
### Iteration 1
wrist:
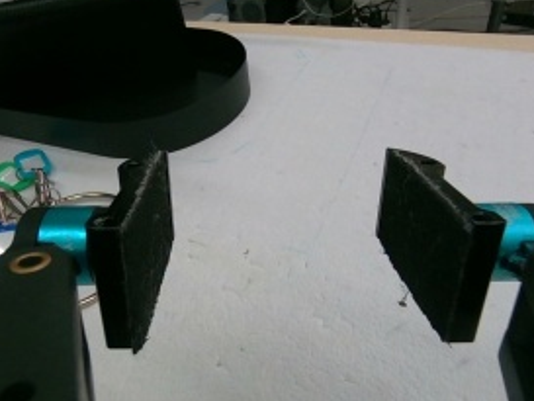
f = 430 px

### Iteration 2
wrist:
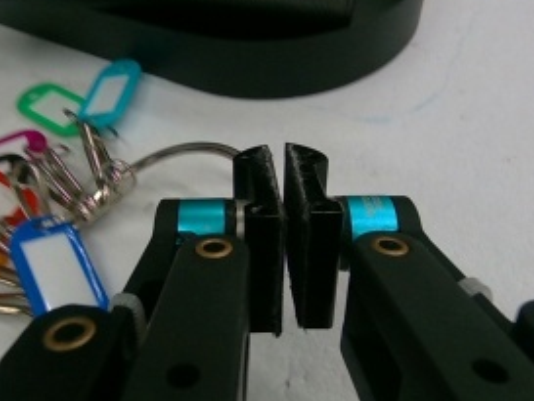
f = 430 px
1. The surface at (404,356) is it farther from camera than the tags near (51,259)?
nope
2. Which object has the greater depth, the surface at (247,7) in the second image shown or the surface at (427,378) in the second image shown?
the surface at (247,7) in the second image shown
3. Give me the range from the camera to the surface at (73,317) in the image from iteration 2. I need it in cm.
6.0 centimetres
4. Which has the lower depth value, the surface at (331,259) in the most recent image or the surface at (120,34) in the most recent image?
the surface at (331,259) in the most recent image
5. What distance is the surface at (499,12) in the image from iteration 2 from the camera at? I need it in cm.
22.3 centimetres
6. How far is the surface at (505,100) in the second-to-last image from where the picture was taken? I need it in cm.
29.8 centimetres
